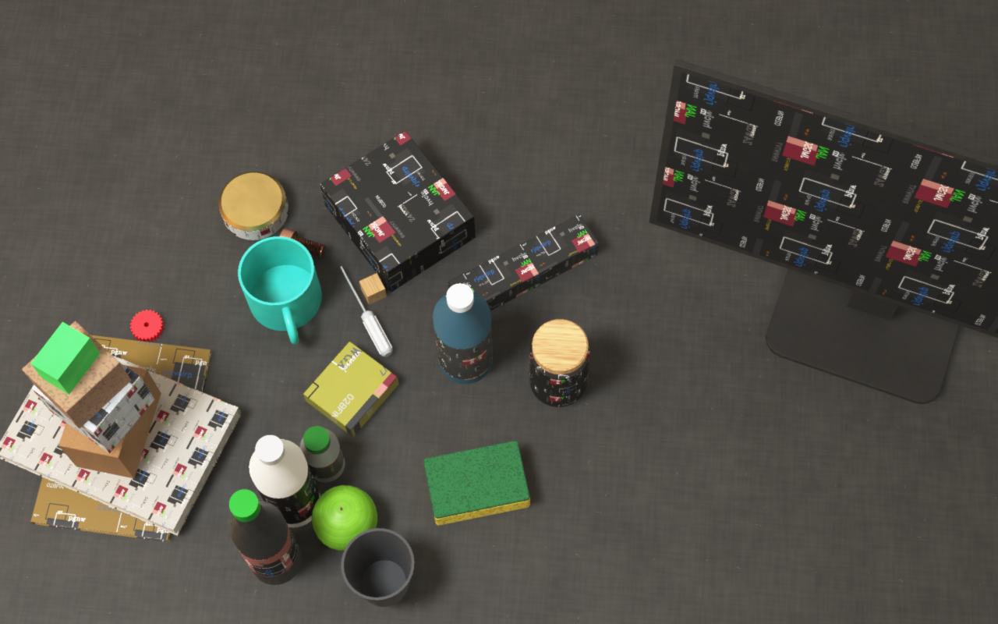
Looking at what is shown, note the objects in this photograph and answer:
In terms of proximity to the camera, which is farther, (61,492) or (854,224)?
(61,492)

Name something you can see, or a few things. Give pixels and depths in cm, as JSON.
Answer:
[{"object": "cup", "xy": [378, 566], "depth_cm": 182.3}, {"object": "monitor", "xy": [836, 225], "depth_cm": 175.3}]

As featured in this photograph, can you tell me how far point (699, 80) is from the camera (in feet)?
5.238

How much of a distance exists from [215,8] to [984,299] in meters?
1.083

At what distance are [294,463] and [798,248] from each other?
24.96 inches

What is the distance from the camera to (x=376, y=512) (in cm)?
181.0

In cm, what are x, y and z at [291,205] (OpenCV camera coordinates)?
(-26.7, -13.7, 201.8)

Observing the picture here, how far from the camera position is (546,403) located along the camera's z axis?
1893 millimetres

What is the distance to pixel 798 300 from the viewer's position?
194.3 centimetres

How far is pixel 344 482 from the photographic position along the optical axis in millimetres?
1869

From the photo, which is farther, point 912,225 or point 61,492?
point 61,492

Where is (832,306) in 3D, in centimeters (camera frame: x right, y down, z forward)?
(41.3, -0.6, 193.8)

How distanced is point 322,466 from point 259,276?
291 mm

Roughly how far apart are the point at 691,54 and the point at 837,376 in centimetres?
48.9

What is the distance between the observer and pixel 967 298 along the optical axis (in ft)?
5.868

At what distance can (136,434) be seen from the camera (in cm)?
181.5

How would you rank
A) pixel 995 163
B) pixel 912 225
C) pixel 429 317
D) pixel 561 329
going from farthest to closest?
pixel 429 317, pixel 561 329, pixel 912 225, pixel 995 163

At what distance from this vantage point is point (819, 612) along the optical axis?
1.797 m
